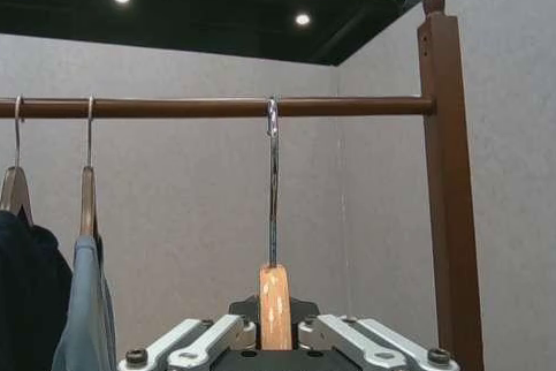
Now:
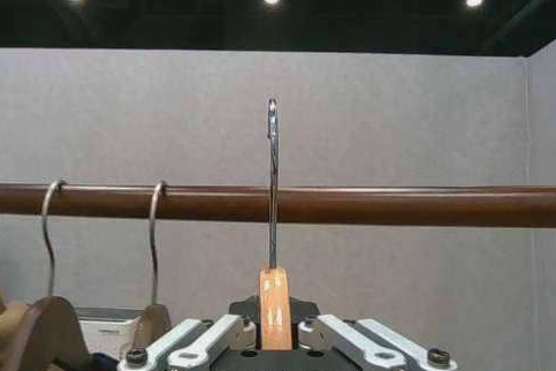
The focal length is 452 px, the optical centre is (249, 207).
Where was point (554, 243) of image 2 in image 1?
[358, 211]
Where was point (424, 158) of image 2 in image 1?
[261, 145]
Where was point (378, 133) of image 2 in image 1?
[223, 123]
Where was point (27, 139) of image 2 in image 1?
out of view
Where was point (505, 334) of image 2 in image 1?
[327, 286]
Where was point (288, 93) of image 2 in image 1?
[145, 87]
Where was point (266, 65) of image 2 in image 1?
[123, 58]
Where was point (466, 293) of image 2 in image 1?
[297, 255]
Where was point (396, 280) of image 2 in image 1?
[242, 248]
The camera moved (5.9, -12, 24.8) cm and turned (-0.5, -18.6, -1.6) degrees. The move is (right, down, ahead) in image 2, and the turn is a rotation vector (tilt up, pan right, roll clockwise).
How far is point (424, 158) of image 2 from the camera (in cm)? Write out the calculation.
Match in image 1: (261, 145)
Lens distortion: small
With the camera's turn undone = (261, 145) rotated by (0.5, 18.6, 1.6) degrees = (417, 139)
Parallax in y = 139 - 158 = -19 px
Pixels from centre = 139 - 207 = -68 px
Depth = (focal length · move down - pixels from centre · move ahead) / parallax = (452 · (-12) - (-68) · 24.8) / (-19) = (-5424 - (-1686.4)) / (-19) = -3737.6 / (-19) = 196.7 cm
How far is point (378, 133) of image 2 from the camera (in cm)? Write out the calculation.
Match in image 1: (223, 123)
Lens distortion: small
With the camera's turn undone = (223, 123) rotated by (0.5, 18.6, 1.6) degrees = (375, 117)
Parallax in y = 117 - 133 = -16 px
Pixels from centre = 117 - 207 = -90 px
Depth = (focal length · move down - pixels from centre · move ahead) / parallax = (452 · (-12) - (-90) · 24.8) / (-16) = (-5424 - (-2232)) / (-16) = -3192 / (-16) = 199.5 cm
